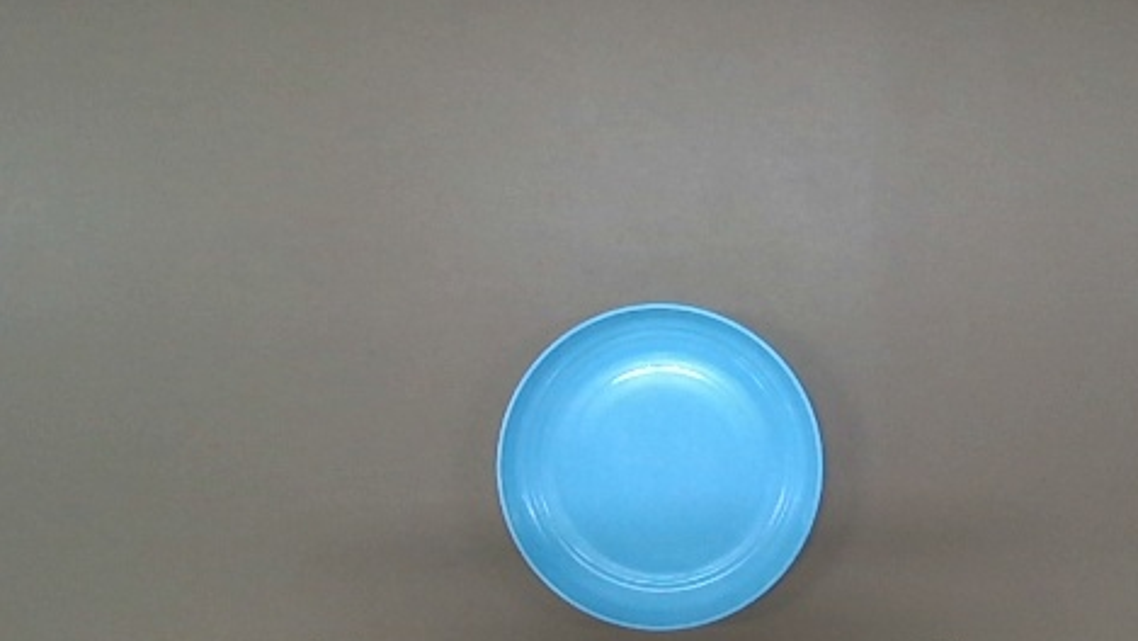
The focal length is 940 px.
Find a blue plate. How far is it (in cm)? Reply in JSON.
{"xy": [661, 464], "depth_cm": 58.6}
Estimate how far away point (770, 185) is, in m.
0.596
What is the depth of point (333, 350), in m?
0.596
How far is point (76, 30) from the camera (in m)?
0.601
